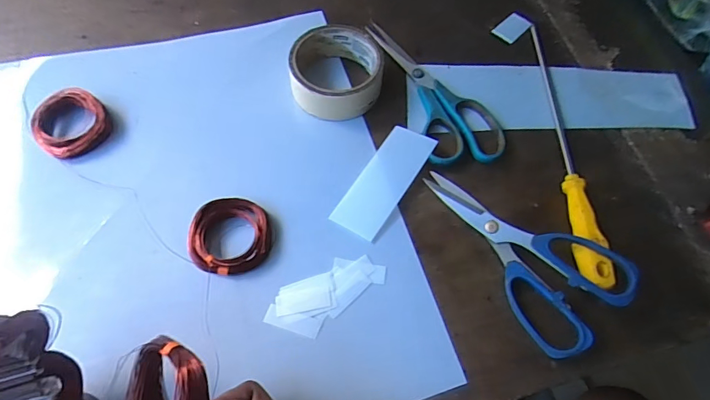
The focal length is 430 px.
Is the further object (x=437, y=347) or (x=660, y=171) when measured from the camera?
(x=660, y=171)

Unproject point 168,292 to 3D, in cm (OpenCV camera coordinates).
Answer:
(-14.6, 7.2, 33.3)

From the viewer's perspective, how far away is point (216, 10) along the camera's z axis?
48.3 centimetres

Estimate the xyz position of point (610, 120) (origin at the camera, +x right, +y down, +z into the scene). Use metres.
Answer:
(0.258, -0.080, 0.432)

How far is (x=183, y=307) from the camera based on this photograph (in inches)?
12.82

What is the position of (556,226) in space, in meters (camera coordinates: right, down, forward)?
(0.176, 0.023, 0.374)

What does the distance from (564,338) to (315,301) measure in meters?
0.191

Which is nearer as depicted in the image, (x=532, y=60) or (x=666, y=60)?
(x=532, y=60)

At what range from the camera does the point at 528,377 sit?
0.322 meters

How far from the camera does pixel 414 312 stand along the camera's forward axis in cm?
33.8

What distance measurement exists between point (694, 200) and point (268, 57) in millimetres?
440

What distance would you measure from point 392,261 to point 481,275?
0.074m

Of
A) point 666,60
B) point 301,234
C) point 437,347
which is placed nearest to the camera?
point 437,347

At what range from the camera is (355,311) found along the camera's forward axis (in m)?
0.337

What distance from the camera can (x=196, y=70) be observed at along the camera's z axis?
0.441 meters

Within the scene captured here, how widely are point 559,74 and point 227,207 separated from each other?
37.2 cm

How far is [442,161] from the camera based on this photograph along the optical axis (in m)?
0.390

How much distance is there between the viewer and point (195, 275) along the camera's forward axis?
0.338 metres

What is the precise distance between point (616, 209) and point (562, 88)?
0.142 m

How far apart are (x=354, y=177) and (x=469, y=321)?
0.156 meters

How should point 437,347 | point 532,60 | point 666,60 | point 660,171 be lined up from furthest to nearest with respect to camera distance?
point 666,60 > point 532,60 > point 660,171 > point 437,347

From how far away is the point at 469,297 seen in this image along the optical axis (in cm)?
34.4

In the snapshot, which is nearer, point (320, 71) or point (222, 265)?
point (222, 265)
